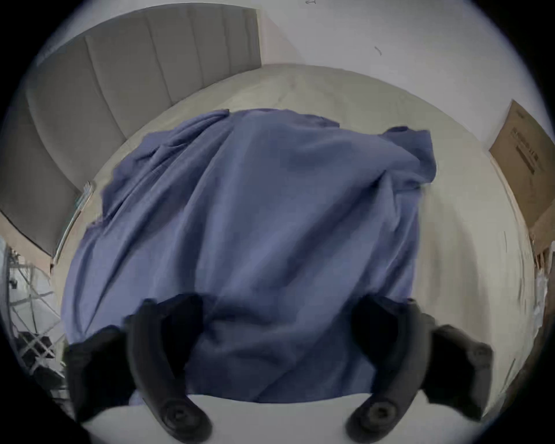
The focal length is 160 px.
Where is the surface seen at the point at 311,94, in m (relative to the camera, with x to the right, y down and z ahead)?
(0.063, -0.242, 0.245)

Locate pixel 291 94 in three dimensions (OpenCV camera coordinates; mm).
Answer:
(26, -241, 247)

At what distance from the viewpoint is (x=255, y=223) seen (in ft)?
0.322

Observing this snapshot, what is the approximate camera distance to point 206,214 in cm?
10.6

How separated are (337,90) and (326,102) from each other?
0.116 meters

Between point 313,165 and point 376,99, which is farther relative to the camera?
point 376,99

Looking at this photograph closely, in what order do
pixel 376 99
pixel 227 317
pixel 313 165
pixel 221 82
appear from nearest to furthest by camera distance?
pixel 227 317 < pixel 313 165 < pixel 376 99 < pixel 221 82

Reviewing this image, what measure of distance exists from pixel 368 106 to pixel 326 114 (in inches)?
4.77

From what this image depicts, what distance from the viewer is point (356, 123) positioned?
185 mm

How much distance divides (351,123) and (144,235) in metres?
0.272

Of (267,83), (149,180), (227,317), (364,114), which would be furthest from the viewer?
(267,83)

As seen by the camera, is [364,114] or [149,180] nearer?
[149,180]

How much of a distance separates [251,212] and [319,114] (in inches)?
7.47

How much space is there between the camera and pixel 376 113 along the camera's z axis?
212 millimetres

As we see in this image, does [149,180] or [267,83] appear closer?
[149,180]

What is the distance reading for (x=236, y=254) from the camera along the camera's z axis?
0.303ft

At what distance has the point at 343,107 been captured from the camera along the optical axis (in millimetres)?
213

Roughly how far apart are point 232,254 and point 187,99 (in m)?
0.465

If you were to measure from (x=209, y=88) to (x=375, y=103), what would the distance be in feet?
1.483

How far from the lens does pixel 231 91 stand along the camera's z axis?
0.954ft

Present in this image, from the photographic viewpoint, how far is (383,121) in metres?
0.195

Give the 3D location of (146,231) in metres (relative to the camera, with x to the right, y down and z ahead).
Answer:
(-0.116, 0.008, 0.115)

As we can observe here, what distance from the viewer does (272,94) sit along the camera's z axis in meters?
0.249
